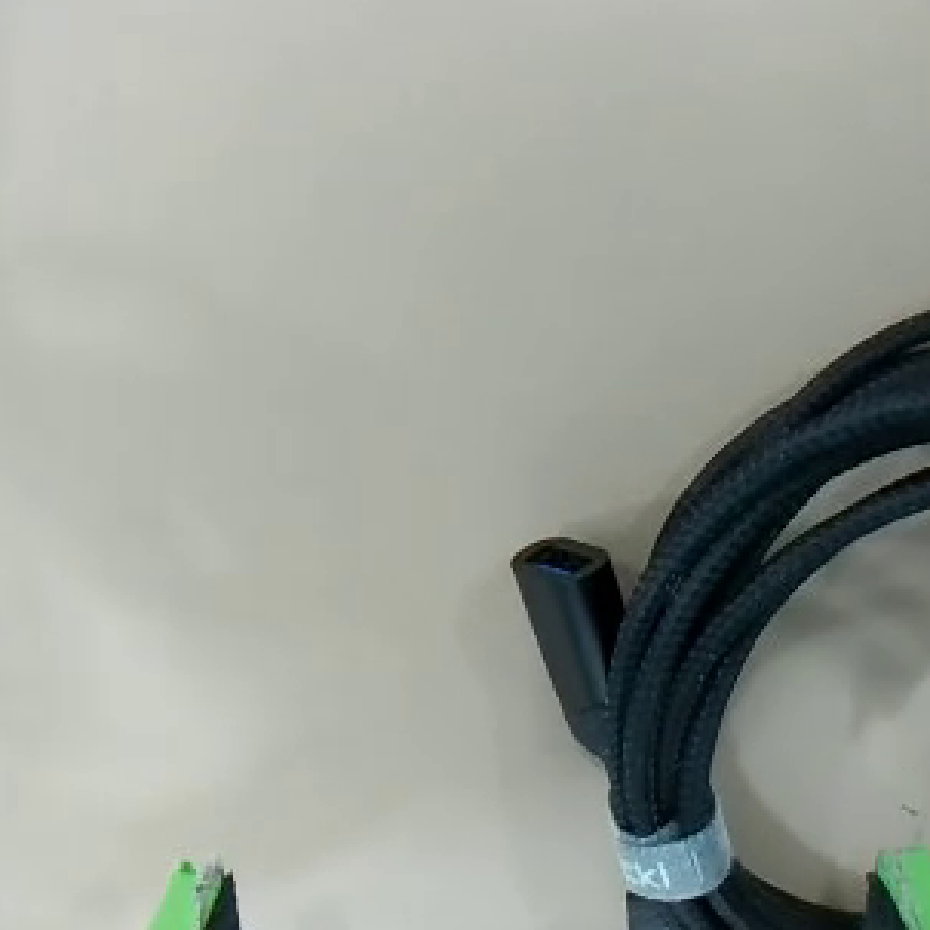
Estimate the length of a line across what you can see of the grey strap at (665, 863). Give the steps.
True span ≈ 1.6 cm
Edges: (625, 874), (729, 848)
Span in the image = sqrt((729 - 625)^2 + (874 - 848)^2) = 107 px
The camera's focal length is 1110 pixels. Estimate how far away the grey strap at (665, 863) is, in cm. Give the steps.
Depth = focal length * true span / span in the image = 1110 * 1.6 / 107 = 16.6 cm
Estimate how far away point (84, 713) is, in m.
0.178
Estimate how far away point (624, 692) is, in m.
0.157
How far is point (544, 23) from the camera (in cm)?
14.9
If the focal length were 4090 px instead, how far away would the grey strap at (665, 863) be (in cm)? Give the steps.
Depth = focal length * true span / span in the image = 4090 * 1.6 / 107 = 61.2 cm
